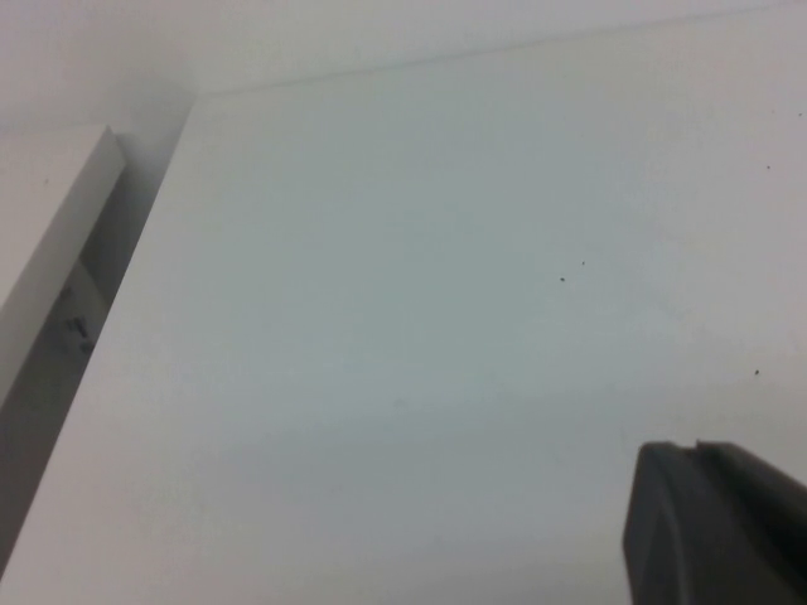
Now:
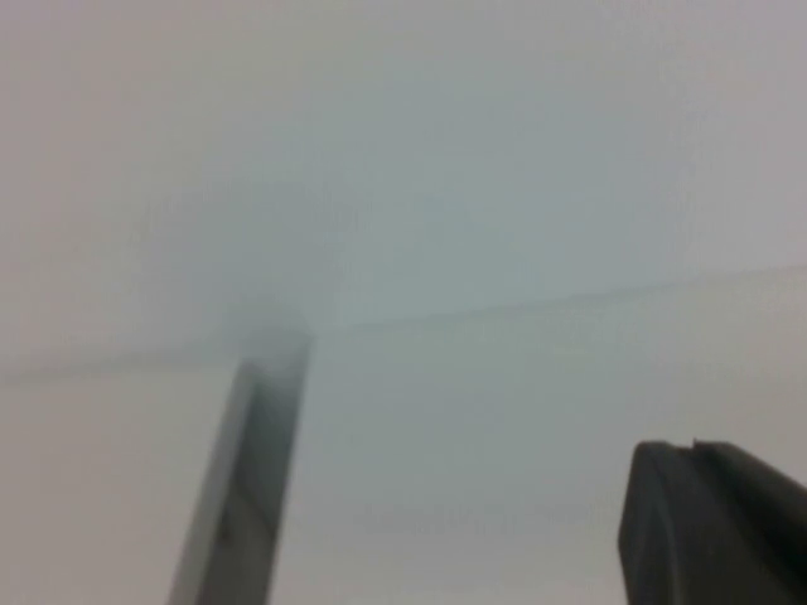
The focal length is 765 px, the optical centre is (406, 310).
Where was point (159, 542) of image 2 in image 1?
out of view
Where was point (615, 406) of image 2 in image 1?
[472, 154]
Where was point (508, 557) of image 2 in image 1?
[344, 283]
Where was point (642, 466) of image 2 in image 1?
on the gripper
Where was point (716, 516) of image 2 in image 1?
on the gripper
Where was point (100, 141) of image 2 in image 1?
out of view
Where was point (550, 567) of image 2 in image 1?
[389, 286]
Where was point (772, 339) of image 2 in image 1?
[637, 91]
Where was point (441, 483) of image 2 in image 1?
[275, 231]
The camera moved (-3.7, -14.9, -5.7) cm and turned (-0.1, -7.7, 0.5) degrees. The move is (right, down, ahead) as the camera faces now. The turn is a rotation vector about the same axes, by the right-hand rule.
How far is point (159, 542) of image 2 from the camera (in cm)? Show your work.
Match in image 1: out of view, so can't triangulate
Depth ≈ 49.2 cm
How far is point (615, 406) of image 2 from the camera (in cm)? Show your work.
Match in image 1: (472, 154)
Lens distortion: small
Corrected for the turn = (472, 154) rotated by (0.1, 7.7, -0.5) degrees = (576, 148)
Parallax in y = 148 − 406 = -258 px
Pixels from centre = 148 − 310 = -162 px
Depth = (focal length × move down − pixels from centre × move ahead) / parallax = (765 × (-14.9) − (-162) × (-5.7)) / (-258) = (-11398.5 − 923.4) / (-258) = -12321.9 / (-258) = 47.8 cm
